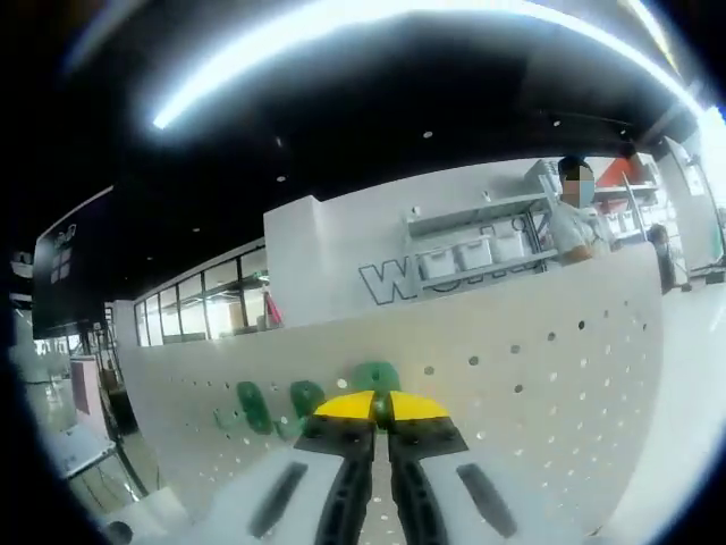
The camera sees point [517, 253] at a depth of 1.84 m.
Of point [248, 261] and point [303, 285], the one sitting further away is point [248, 261].
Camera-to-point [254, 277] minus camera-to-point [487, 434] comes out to 3.46 m.
